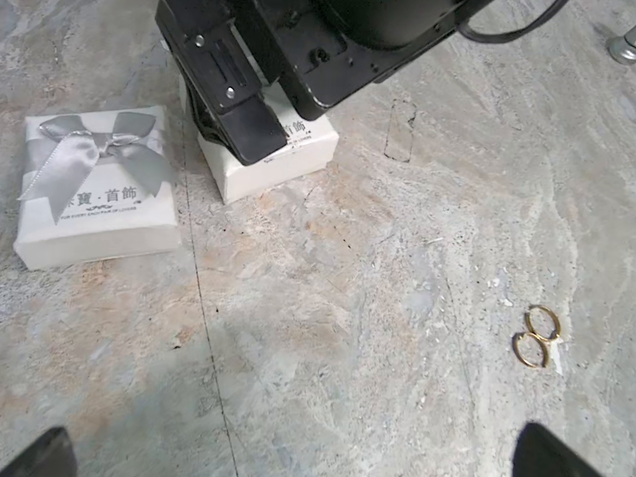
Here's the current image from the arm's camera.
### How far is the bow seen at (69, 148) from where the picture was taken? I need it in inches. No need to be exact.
The camera is 9 in from the bow seen at (69, 148).

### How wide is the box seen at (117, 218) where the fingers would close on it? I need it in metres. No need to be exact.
Around 0.07 m, I'd say.

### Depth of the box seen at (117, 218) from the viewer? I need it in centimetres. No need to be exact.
Approximately 22 cm.

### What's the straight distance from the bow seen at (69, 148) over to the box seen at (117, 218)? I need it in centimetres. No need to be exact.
Around 4 cm, point to point.

